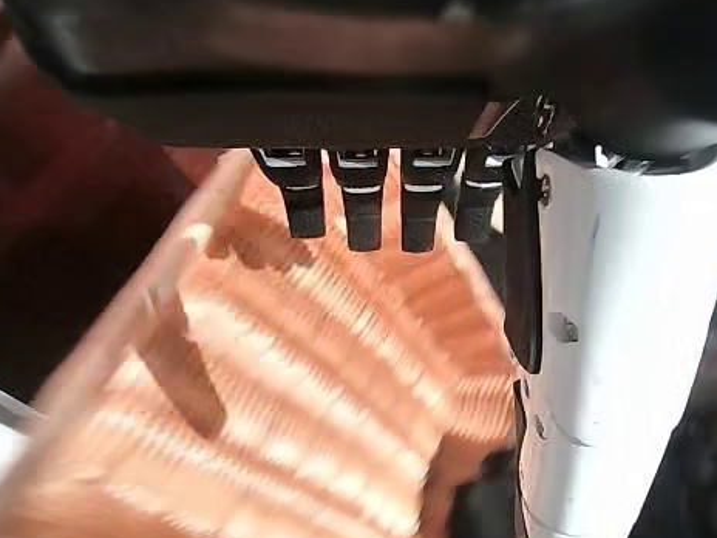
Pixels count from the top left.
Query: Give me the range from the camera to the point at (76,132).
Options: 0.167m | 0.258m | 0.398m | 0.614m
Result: 0.258m
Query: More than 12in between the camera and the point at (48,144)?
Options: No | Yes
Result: No
